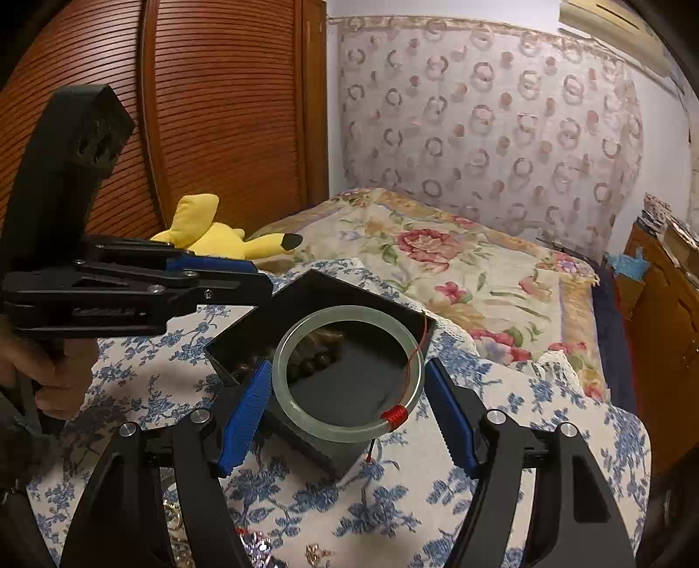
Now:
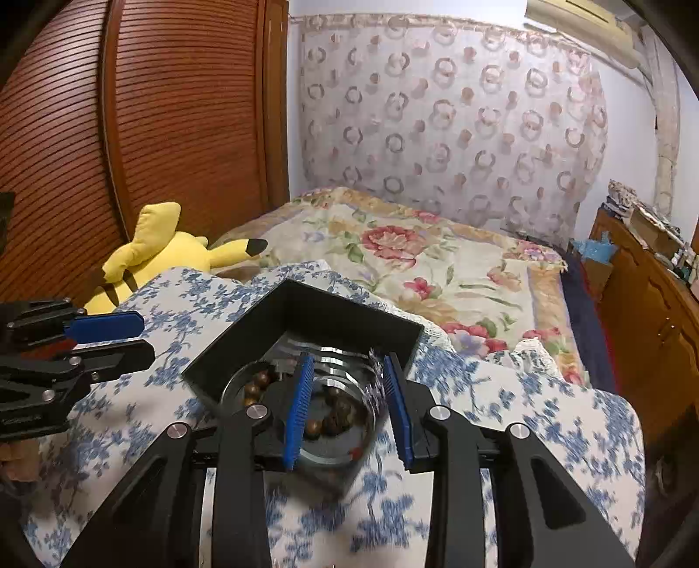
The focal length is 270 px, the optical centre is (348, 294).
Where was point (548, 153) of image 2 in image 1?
[585, 163]
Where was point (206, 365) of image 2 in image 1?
[227, 345]
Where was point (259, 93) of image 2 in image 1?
[298, 92]
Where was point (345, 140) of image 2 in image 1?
[385, 141]
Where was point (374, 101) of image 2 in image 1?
[414, 104]
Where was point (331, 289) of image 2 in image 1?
[362, 286]
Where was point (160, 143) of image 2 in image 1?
[200, 137]
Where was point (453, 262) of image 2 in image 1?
[485, 269]
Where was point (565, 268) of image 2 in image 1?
[596, 282]
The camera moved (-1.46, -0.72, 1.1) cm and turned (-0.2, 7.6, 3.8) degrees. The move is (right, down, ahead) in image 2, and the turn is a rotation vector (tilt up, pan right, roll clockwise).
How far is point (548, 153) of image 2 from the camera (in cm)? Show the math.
Same point in image 1: (585, 163)
Lens distortion: too large to triangulate
Estimated depth ≈ 123.9 cm
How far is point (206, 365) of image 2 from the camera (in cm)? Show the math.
Same point in image 1: (227, 345)
Lens distortion: too large to triangulate
Estimated depth ≈ 17.2 cm
